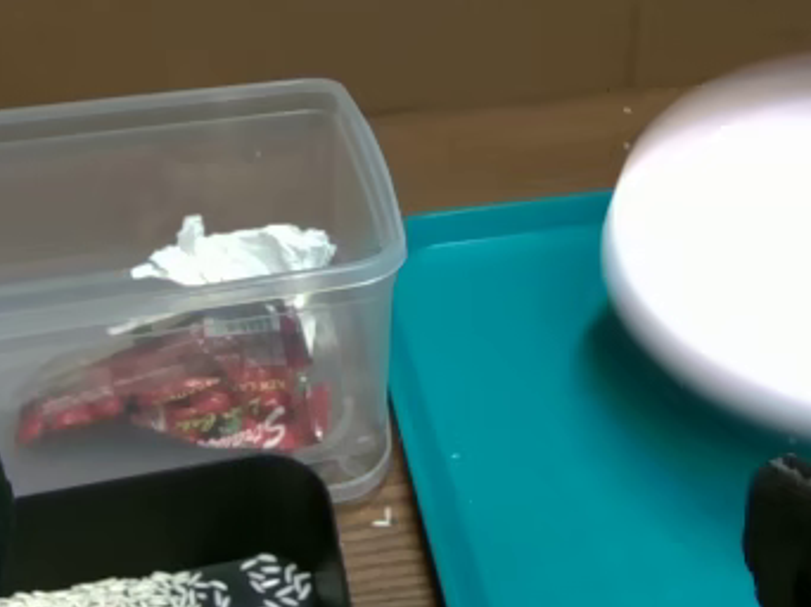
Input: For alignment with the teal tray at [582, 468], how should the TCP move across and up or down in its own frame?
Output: right 80 mm, down 154 mm
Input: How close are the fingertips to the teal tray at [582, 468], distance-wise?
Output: 236 mm
